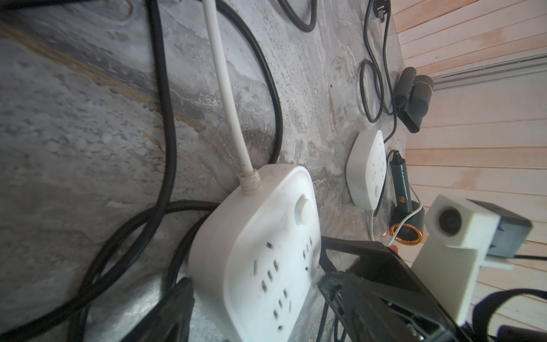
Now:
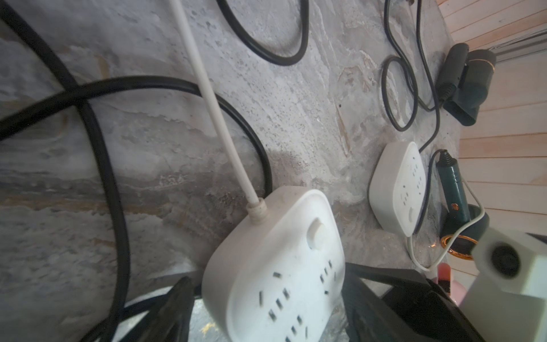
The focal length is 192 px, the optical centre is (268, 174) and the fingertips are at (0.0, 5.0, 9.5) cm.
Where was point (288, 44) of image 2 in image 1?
[300, 18]
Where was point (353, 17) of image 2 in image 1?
[344, 16]
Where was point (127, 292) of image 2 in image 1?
[169, 199]
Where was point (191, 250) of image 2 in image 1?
[217, 171]
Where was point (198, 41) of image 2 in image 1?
out of view
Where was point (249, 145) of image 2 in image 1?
[267, 93]
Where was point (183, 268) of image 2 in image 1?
[209, 186]
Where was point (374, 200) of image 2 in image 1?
[349, 176]
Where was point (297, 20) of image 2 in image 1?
[307, 1]
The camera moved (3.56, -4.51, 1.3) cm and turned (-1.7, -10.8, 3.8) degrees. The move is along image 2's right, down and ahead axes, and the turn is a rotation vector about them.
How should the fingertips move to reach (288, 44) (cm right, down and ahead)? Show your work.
Same point in image 1: (300, 18)
Lens distortion: small, but non-square pixels can throw off triangulation
Estimated depth ≈ 14.7 cm
Right of the camera ≈ 1.5 cm
Down from the camera ≈ -9.4 cm
From the fingertips = (right, down, depth) - fingertips = (1.5, -9.4, 14.7) - (0.0, 5.0, 9.5) = (1.5, -14.4, 5.2) cm
Between the fingers? no
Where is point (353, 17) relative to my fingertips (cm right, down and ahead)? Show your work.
Same point in image 1: (344, 16)
Lens distortion: small, but non-square pixels can throw off triangulation
Estimated depth ≈ 19.8 cm
Right of the camera ≈ 8.8 cm
Down from the camera ≈ -15.3 cm
From the fingertips = (right, down, depth) - fingertips = (8.8, -15.3, 19.8) - (0.0, 5.0, 9.5) = (8.8, -20.3, 10.3) cm
Between the fingers? no
